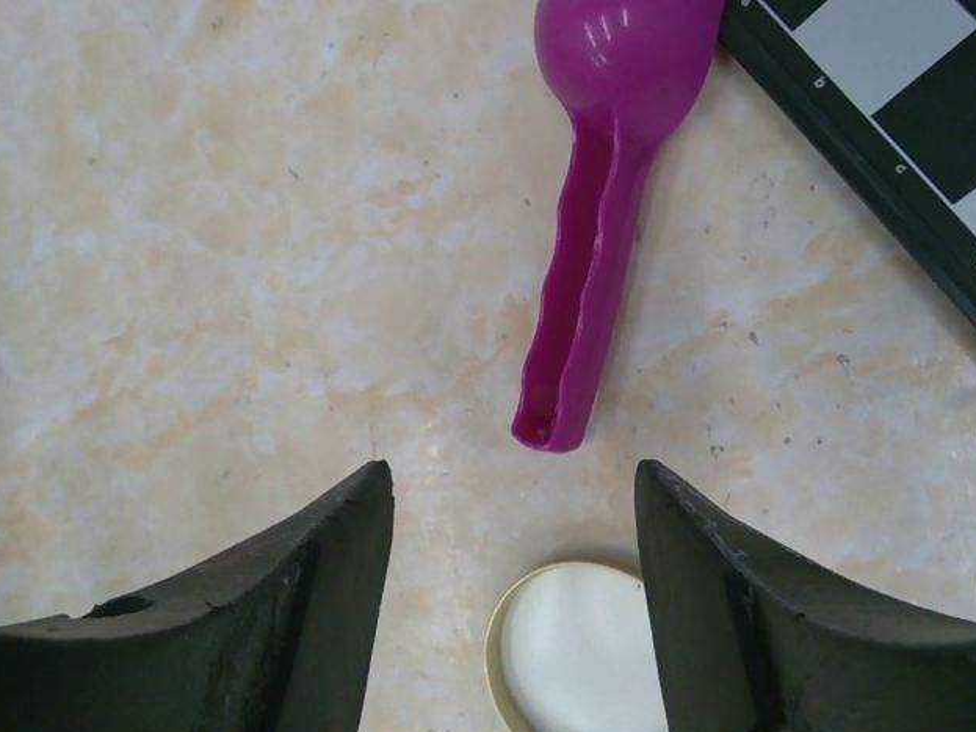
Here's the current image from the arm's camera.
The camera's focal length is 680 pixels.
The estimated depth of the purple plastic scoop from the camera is 20.8 centimetres.
